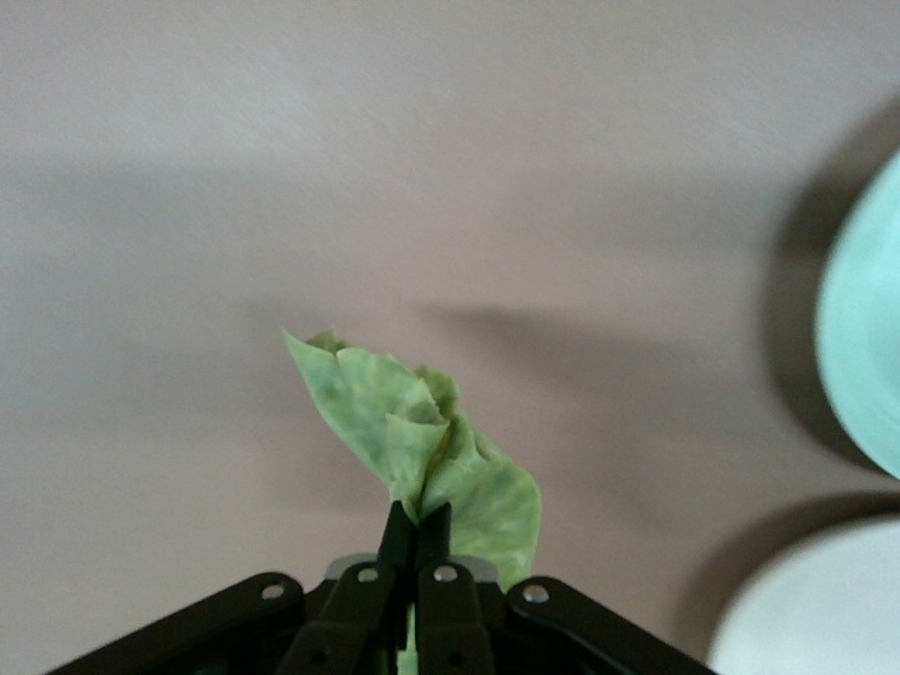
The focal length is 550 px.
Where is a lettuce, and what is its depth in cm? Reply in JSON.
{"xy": [421, 445], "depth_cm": 15.5}
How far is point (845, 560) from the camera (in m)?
0.285
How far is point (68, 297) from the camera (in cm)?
28.5
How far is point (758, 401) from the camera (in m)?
0.269
